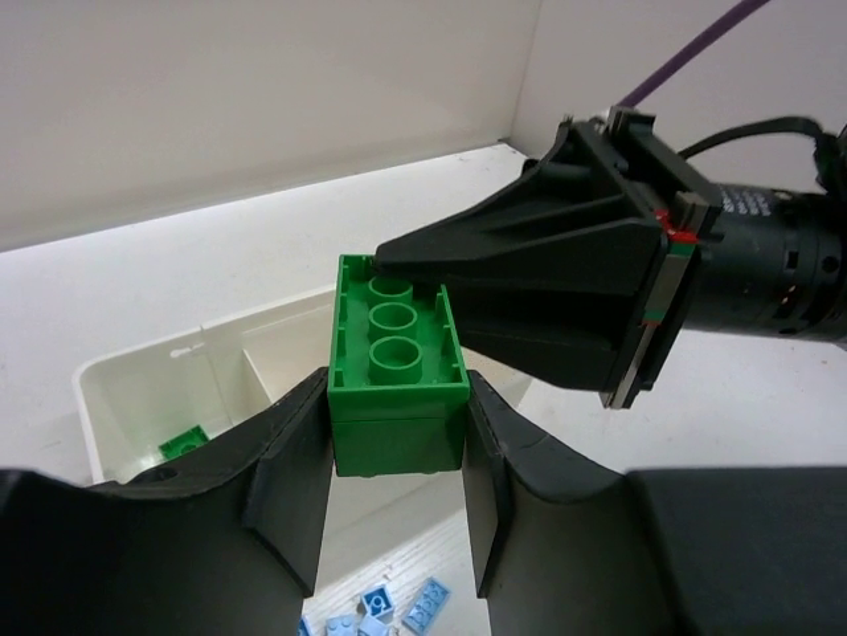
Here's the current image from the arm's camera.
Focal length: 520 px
[request] Would cropping away the left half of this picture keep the part of the tray @ (99,399) in view?
[reply] no
[request] If the camera pans right, does the tray @ (99,399) leave the frame later or earlier than whatever is at the centre right now?
[reply] earlier
